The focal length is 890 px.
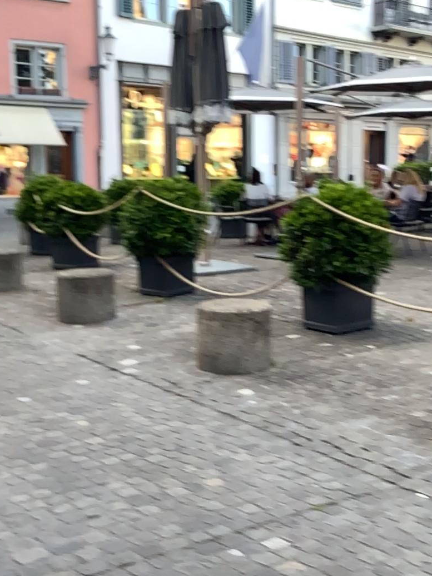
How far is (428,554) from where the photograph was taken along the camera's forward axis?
3.04m

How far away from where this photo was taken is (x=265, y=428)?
4558 mm

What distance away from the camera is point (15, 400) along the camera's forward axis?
16.6 feet

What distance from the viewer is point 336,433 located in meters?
4.48

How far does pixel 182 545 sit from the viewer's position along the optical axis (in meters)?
3.11

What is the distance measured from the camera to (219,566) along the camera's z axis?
2946 mm

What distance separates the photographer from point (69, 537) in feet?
10.4

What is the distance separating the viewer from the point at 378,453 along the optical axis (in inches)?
163

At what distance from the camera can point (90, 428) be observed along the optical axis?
4.51 metres
